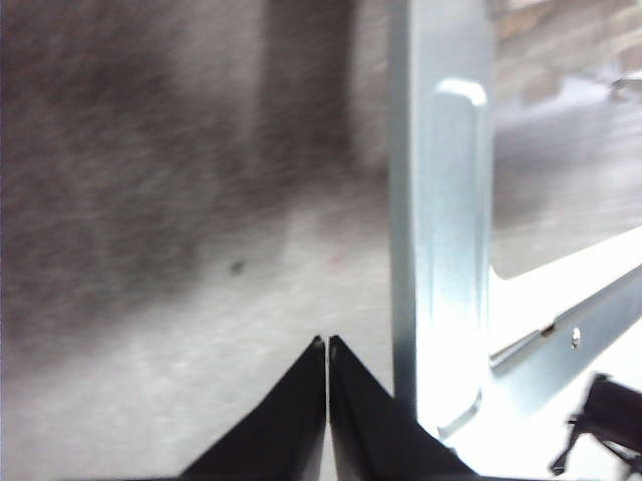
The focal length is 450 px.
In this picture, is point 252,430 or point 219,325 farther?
point 219,325

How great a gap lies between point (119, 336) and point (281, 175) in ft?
0.208

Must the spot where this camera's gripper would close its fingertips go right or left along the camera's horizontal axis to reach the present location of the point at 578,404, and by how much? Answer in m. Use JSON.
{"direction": "right", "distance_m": 0.265}

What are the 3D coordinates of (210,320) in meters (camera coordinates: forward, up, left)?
(0.135, -0.024, 0.035)

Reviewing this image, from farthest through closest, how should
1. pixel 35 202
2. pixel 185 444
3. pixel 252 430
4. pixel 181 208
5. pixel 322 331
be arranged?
pixel 322 331
pixel 185 444
pixel 181 208
pixel 35 202
pixel 252 430

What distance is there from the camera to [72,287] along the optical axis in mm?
108

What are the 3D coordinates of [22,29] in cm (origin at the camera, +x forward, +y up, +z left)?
(8.9, 4.2, 6.0)

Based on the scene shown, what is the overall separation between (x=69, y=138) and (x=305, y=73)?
67 mm

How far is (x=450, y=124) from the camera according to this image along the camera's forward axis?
0.449 feet

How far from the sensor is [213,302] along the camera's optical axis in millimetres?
135

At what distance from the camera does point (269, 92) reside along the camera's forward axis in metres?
0.129

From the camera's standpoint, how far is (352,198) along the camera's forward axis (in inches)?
6.41

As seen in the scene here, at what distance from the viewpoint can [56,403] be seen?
0.113 m

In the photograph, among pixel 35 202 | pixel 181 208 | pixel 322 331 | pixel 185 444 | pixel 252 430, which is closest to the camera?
pixel 252 430

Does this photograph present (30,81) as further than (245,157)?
No

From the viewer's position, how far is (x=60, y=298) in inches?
4.20

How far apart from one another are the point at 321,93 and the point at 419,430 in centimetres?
10.3

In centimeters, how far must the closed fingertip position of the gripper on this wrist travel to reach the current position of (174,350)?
4.6

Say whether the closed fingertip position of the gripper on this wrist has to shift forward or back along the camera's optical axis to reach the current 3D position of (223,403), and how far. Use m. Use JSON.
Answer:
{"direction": "forward", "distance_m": 0.024}

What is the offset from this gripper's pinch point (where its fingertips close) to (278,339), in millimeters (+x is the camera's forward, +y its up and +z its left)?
(33, -4, 18)

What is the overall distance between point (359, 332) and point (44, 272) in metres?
0.117

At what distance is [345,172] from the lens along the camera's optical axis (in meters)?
0.157

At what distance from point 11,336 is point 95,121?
5.2cm

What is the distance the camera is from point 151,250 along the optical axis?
0.388 ft

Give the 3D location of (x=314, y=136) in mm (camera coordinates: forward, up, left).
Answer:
(144, 33, 4)

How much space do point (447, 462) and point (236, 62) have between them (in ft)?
0.341

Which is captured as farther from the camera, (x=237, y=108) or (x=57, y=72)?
(x=237, y=108)
